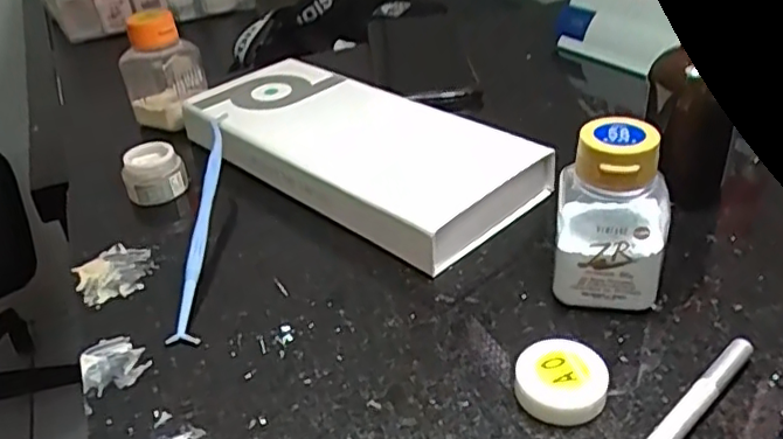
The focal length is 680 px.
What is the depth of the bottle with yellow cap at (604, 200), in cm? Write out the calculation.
Edge pixels: (620, 116), (607, 309)
Real size ≈ 7.6 cm
Size in the image = √((620 - 607)² + (309 - 116)²) = 193 px
Depth = focal length · real size / size in the image = 680 · 7.6 / 193 = 26.8 cm
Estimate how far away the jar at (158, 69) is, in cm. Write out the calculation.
Edge pixels: (143, 9), (181, 129)
Real size ≈ 8.2 cm
Size in the image = √((181 - 143)² + (129 - 9)²) = 126 px
Depth = focal length · real size / size in the image = 680 · 8.2 / 126 = 44.3 cm
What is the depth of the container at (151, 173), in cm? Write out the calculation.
Edge pixels: (120, 174), (188, 174)
Real size ≈ 3.8 cm
Size in the image = 188 - 120 = 68 px
Depth = focal length · real size / size in the image = 680 · 3.8 / 68 = 38.0 cm
